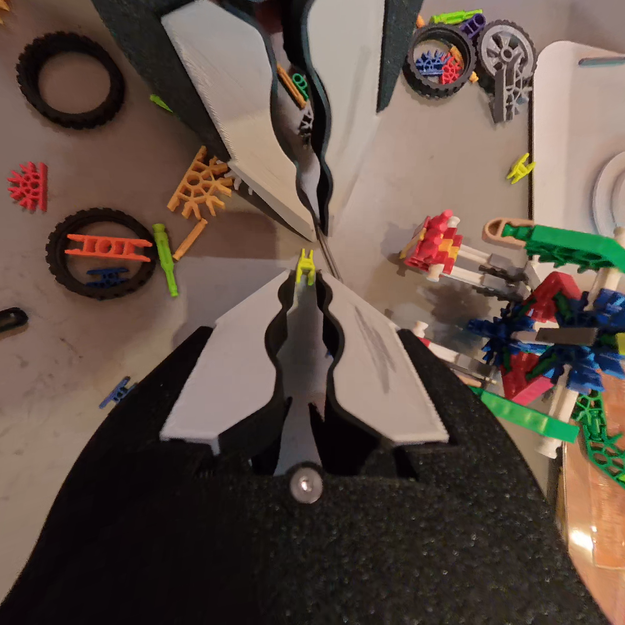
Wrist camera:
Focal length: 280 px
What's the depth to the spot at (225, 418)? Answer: 6.8 centimeters
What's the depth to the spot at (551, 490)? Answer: 18.6 centimeters
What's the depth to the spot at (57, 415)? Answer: 13.6 centimeters
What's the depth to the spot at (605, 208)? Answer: 18.8 centimeters
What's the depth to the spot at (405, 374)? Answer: 8.0 centimeters
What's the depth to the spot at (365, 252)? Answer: 16.7 centimeters
